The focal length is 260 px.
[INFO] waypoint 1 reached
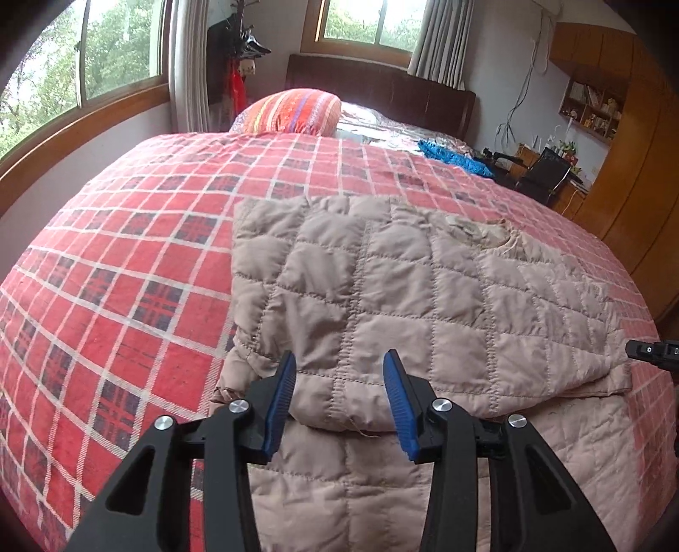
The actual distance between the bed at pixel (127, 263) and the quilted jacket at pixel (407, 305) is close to 27 cm.
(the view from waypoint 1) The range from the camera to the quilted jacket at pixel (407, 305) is 17 cm.
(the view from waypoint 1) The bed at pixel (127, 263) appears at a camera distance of 20 cm.
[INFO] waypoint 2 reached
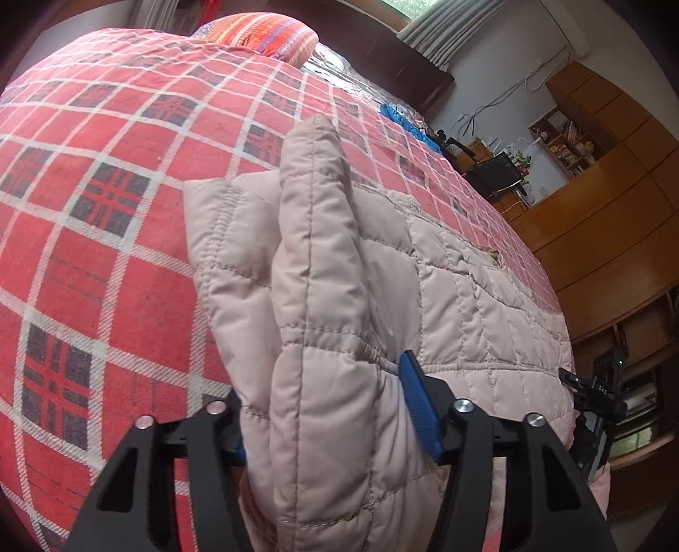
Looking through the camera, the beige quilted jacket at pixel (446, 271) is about 16 cm away.
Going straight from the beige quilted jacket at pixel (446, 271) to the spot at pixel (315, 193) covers 10 cm.
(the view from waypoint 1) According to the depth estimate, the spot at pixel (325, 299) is 16 cm from the camera.
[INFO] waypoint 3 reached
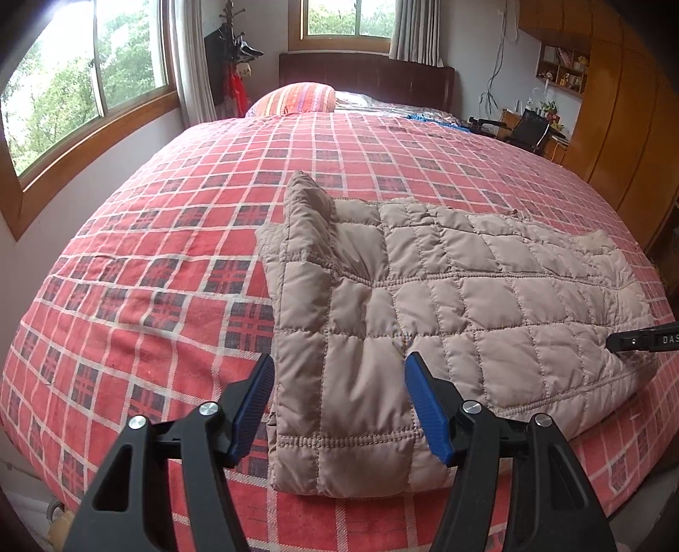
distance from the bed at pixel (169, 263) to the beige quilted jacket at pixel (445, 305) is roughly 28 cm
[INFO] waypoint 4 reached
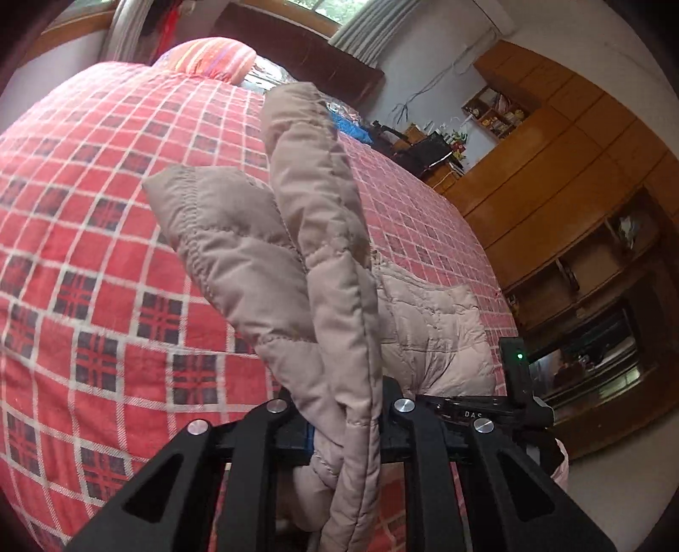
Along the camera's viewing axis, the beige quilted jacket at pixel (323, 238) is 9 cm out.
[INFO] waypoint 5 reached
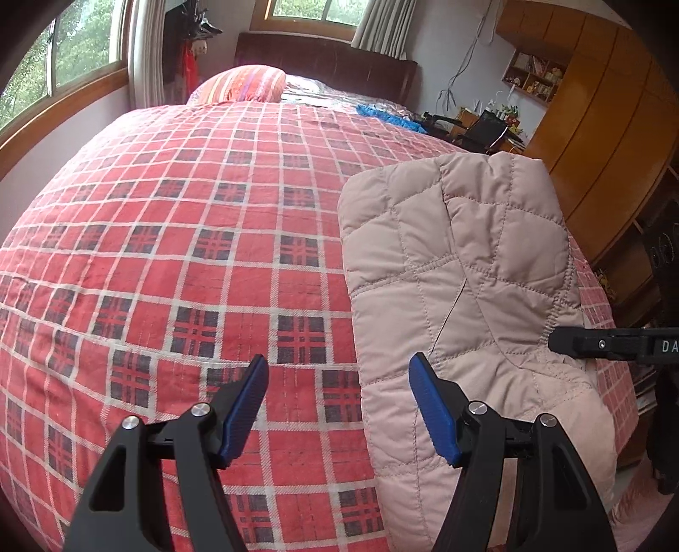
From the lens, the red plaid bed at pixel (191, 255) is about 24 cm away.
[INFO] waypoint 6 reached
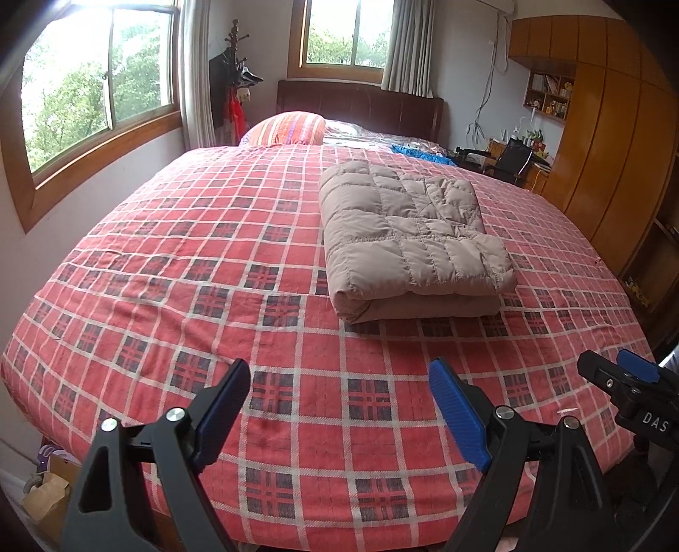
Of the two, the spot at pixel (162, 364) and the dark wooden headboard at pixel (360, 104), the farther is the dark wooden headboard at pixel (360, 104).
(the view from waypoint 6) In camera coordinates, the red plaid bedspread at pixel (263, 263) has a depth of 35 cm.
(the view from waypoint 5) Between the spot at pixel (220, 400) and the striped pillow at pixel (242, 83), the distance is 152 cm.
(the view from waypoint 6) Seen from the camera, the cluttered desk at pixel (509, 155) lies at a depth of 191 cm.
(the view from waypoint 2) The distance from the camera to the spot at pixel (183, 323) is 10 cm.
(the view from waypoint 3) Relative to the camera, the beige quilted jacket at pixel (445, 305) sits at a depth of 17 cm.
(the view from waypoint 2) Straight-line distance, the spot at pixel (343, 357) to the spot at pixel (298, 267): 4 cm.
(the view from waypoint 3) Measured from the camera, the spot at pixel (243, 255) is 26 cm away.
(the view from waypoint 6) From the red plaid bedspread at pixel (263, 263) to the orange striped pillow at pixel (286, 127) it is 142 cm.
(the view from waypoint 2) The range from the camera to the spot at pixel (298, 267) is 9 cm.
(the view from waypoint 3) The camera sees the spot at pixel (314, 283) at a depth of 16 cm.
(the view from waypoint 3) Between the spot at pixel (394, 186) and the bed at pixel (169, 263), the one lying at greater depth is the spot at pixel (394, 186).
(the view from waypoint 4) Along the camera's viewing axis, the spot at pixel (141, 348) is 16 cm out.
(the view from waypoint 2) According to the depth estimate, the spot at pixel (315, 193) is 11 cm from the camera.
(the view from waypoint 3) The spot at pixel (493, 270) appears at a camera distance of 19 cm.
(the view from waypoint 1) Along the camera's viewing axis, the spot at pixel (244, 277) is 16 cm out.
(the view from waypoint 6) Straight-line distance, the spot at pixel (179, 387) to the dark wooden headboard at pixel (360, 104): 290 cm.
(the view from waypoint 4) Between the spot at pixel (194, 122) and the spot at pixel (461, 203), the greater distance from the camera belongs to the spot at pixel (461, 203).
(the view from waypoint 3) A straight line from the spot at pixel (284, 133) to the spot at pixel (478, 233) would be 49 cm long.
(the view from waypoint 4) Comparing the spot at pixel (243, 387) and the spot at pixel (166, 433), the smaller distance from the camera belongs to the spot at pixel (166, 433).
